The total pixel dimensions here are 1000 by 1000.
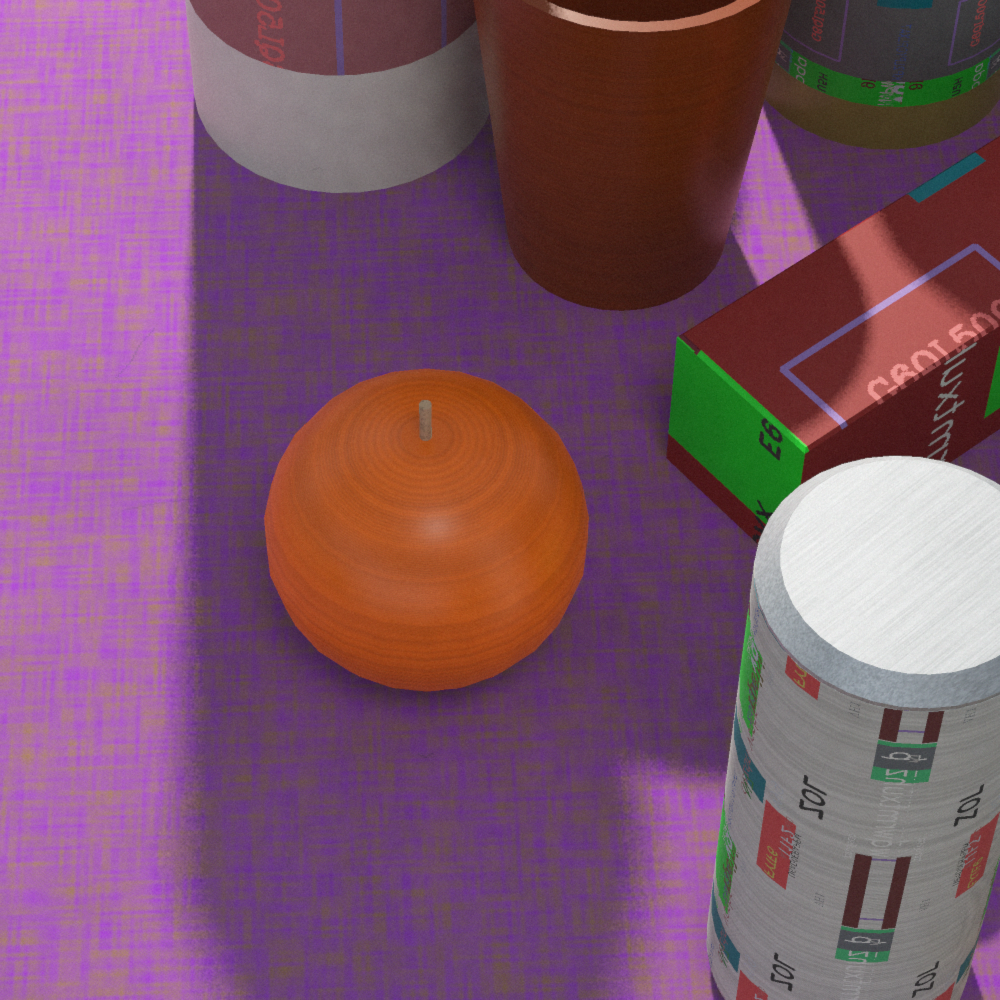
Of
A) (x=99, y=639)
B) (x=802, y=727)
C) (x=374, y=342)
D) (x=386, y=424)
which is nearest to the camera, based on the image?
(x=802, y=727)

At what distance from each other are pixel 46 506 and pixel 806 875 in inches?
8.63

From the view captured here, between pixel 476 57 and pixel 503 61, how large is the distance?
2.77 inches

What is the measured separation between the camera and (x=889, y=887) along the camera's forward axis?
552mm

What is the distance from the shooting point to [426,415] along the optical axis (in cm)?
61.8

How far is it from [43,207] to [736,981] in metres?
0.271

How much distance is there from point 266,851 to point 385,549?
0.233 feet

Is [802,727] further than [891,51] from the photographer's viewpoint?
No

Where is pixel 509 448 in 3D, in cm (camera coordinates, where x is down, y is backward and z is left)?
(-1.1, -62.8, -0.2)

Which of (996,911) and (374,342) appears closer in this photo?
(996,911)

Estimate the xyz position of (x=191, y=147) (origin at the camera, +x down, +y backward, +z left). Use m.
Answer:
(-0.087, -0.762, 0.076)

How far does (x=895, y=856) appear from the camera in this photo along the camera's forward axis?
1.782ft

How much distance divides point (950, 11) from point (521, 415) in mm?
169

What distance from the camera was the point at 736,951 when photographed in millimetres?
596

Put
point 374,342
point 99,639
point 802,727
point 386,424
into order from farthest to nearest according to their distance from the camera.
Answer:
1. point 374,342
2. point 99,639
3. point 386,424
4. point 802,727

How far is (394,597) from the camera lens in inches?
24.41

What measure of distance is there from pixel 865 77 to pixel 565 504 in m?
0.169

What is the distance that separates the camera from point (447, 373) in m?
0.645

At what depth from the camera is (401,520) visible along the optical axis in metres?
0.618

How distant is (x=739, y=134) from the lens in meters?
0.691

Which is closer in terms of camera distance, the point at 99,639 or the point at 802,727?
the point at 802,727

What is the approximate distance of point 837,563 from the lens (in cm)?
51.9

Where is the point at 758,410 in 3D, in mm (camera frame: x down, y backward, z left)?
(-19, -656, -55)
